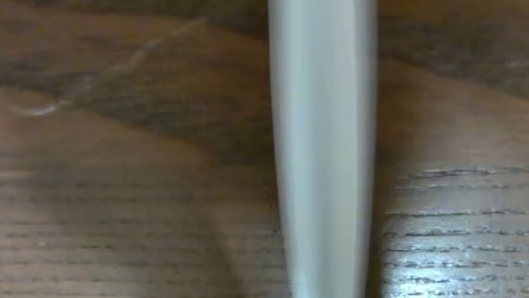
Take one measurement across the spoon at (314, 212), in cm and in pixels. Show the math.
Actual span ~ 1.4 cm
Endpoints: (283, 213), (370, 212)
Span in the image = sqrt((370 - 283)**2 + (213 - 212)**2) = 87 px
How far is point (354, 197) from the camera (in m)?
0.07
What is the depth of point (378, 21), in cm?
5.9
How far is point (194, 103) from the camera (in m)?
0.07
